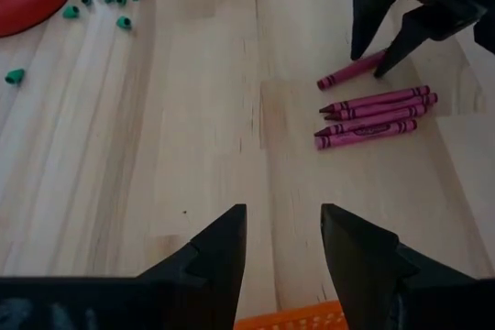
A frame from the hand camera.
How far ahead, along the approach direction, is the magenta wax crayon near [416, 111] from the gripper fingers? Roughly is fine. Ignoring sideways offset, the magenta wax crayon near [416, 111] is ahead of the fingertips along the gripper's pointing direction by 145 mm.
Would you say the thin magenta-pink wax crayon near [387, 129] is left or right of the gripper? Relative to the gripper, the thin magenta-pink wax crayon near [387, 129] is on the right.
Which vertical way does the arm shift, in its camera's picture, to aim straight at the magenta wax crayon near [416, 111]? In the wrist camera frame, the gripper points at the magenta wax crayon near [416, 111] by going up.
How far ahead, along the approach direction, is the thin magenta-pink wax crayon near [387, 129] from the gripper fingers? Roughly is fine. Ignoring sideways offset, the thin magenta-pink wax crayon near [387, 129] is ahead of the fingertips along the gripper's pointing direction by 135 mm.
What direction, left or right, puts the gripper in line with the magenta wax crayon near [416, 111]? In this image, the magenta wax crayon near [416, 111] sits on the gripper's right.
wrist view, how much up or down to line the jaws with the thin magenta-pink wax crayon near [387, 129]? Roughly is fine. The up/down offset of the thin magenta-pink wax crayon near [387, 129] from the tool axis, in the gripper's own frame, is 3 mm up.
